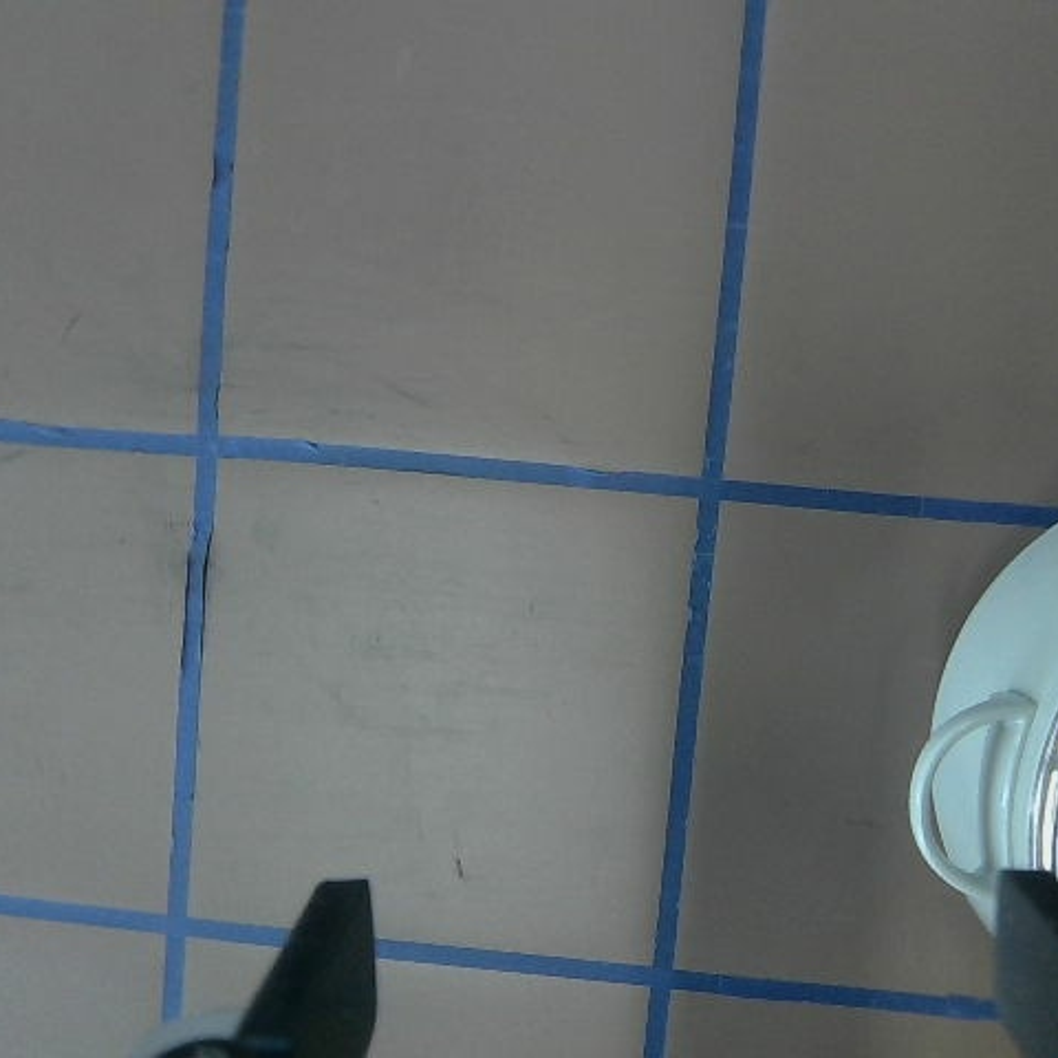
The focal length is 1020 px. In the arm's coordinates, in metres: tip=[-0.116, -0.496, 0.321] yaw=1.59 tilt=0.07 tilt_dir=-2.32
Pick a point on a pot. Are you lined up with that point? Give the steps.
Pot: at (1021, 638)
Going straight down, the gripper lands at: (656, 613)
Offset right in the picture: about 0.138 m
Offset up in the picture: about 0.003 m
Picture right, in the arm's axes = (cos(yaw), sin(yaw)) = (cos(1.59), sin(1.59)) = (-0.019, 1.000)
Picture up, in the arm's axes = (-sin(yaw), cos(yaw)) = (-1.000, -0.019)
Move = offset right * picture right + offset up * picture up = 0.138 * (-0.019, 1.000) + 0.003 * (-1.000, -0.019) = (-0.006, 0.138) m
Goal = tip + move = (-0.116, -0.496) + (-0.006, 0.138) = (-0.122, -0.358) m
Length of the move = sqrt((-0.006)^2 + 0.138^2) = 0.138 m
Lined up (within 0.02 m)? 0.138 >= 0.02, so no
